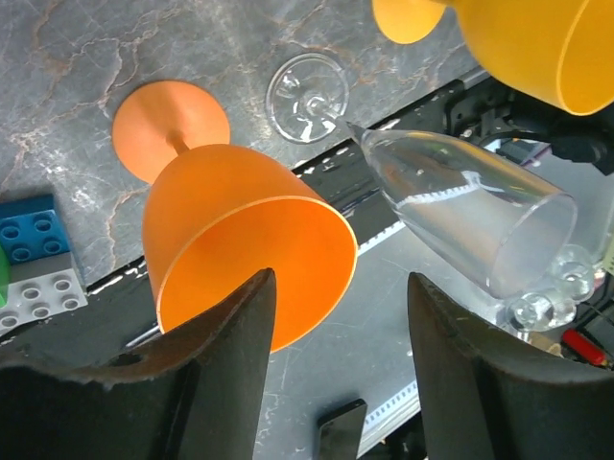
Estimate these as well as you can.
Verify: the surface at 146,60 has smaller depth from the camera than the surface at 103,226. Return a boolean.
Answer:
True
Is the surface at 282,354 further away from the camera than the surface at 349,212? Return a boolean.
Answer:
True
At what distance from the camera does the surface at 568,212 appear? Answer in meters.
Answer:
0.166
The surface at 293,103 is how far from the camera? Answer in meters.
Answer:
0.315
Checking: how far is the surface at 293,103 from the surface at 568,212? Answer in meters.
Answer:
0.211
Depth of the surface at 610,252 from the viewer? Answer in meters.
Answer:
0.765
